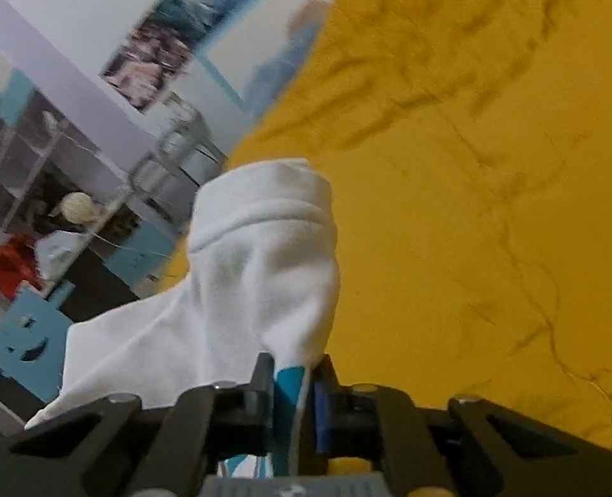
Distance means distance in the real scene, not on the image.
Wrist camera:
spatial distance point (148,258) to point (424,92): 1.55 metres
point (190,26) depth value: 1.76 metres
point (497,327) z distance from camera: 0.30 metres
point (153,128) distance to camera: 2.10 metres
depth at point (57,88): 1.83 metres
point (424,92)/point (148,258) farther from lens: point (148,258)
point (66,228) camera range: 2.25 metres
